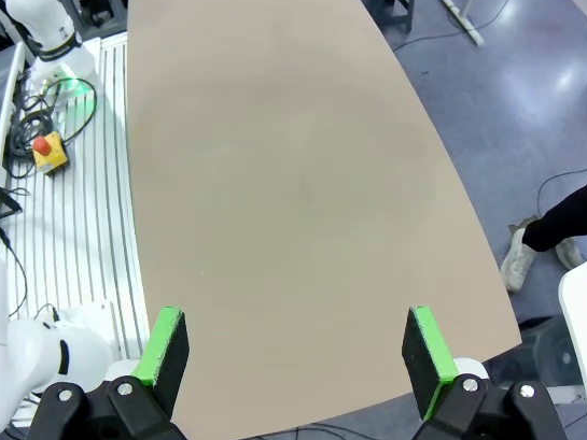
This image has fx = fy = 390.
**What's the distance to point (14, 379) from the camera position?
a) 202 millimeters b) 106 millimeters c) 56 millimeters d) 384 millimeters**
d

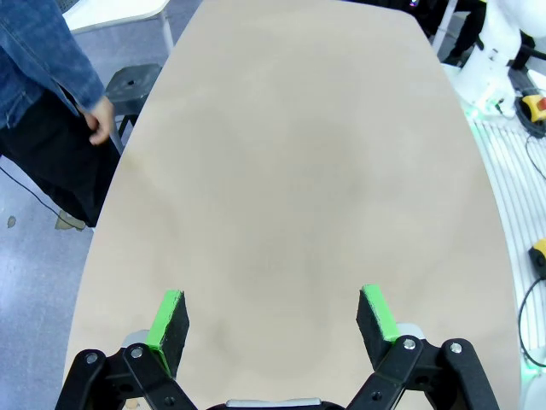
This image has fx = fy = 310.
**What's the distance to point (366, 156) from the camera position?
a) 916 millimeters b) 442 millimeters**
b

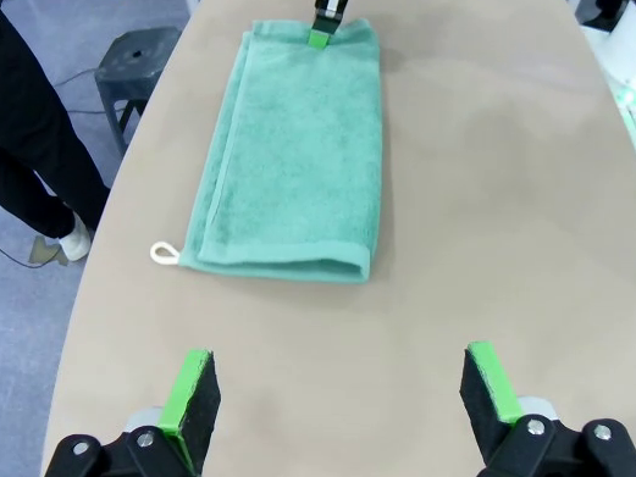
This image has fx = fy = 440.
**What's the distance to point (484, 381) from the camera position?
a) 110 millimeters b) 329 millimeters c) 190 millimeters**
a

